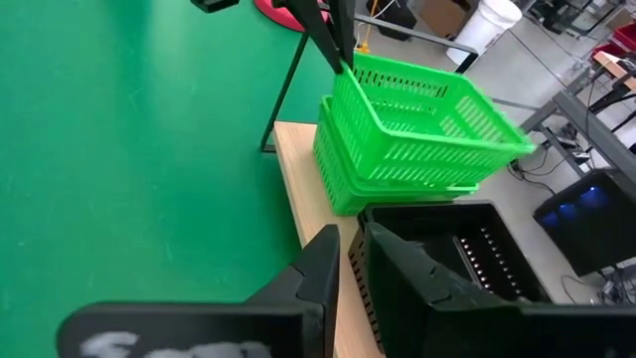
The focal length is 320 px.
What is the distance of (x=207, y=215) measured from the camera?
0.306 meters

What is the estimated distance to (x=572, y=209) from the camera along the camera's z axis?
6.568ft

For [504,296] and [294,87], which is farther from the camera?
[294,87]

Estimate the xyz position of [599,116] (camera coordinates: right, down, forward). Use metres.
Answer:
(2.186, -0.504, 2.476)

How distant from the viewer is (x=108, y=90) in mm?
344

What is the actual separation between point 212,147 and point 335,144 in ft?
0.497

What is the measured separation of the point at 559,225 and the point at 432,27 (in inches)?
91.11

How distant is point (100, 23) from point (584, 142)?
319.0 cm

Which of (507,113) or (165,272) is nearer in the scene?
(165,272)

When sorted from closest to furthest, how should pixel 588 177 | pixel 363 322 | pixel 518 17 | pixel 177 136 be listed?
pixel 363 322 < pixel 177 136 < pixel 588 177 < pixel 518 17

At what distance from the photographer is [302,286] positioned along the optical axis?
6.4cm

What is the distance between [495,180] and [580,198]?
485 millimetres

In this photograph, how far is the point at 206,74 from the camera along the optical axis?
0.422 meters

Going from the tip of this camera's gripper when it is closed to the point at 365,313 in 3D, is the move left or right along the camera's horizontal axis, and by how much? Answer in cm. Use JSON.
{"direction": "right", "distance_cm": 2.7}

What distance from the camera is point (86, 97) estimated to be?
0.328m

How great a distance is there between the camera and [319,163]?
32.9 cm

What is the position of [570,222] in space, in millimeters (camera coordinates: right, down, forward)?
(1589, 254, 2005)

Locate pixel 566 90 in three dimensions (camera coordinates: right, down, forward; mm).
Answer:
(1773, -647, 2274)

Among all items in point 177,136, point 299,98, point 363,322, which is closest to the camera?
point 363,322

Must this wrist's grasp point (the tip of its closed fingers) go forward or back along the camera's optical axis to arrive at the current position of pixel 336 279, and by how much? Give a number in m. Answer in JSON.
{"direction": "back", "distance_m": 0.032}

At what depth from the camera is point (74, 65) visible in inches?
13.62

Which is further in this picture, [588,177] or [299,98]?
[588,177]

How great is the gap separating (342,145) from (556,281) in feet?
7.122

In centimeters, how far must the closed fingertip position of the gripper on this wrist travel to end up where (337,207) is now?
18.7

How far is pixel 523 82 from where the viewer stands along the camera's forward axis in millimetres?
3370

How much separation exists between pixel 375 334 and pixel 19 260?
267 mm

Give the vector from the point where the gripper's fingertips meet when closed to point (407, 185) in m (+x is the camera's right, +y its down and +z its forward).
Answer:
(0.064, -0.015, 0.159)
